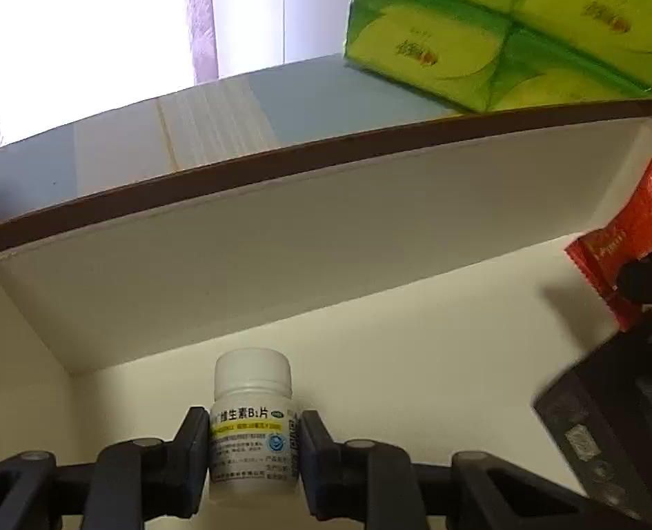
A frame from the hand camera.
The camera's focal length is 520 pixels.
I'd like to know the distance between the packet seen at (639, 227) and the surface at (176, 254). [centimetres] Roughly is fine.
Answer: 20 centimeters
Distance between the black carton seen at (646, 442) and the small white pill bottle seen at (252, 406) please
[centimetres] Roughly is fine.
Answer: 19 centimeters
If you stretched a string from the surface at (8, 439) straight to the surface at (483, 385), how long would it be in centimetres? Roughly is fine.
Answer: 22 centimeters
What distance is the black carton seen at (646, 442) from the camera at in centimetres? Roughly is fine.
Answer: 20 centimeters
Work out how far the surface at (582, 185) is from the surface at (439, 499). [centimetres] Roughly is fine.
Answer: 24 centimeters
